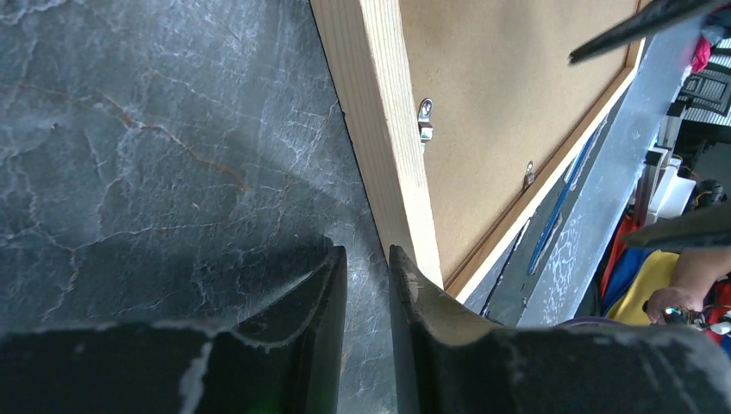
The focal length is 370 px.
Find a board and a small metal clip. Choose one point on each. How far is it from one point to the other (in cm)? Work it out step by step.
Board: pixel (471, 53), depth ~ 16.3 cm
Small metal clip: pixel (427, 103), depth ~ 15.1 cm
Difference across the image ~ 3.3 cm
Depth difference = 16.3 - 15.1 = 1.2 cm
Straight-line distance = sqrt(difference across the image**2 + depth difference**2) = sqrt(3.3**2 + 1.2**2) = 3.5 cm
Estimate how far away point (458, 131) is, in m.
0.174
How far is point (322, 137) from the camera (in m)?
0.127
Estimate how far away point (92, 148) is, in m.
0.081
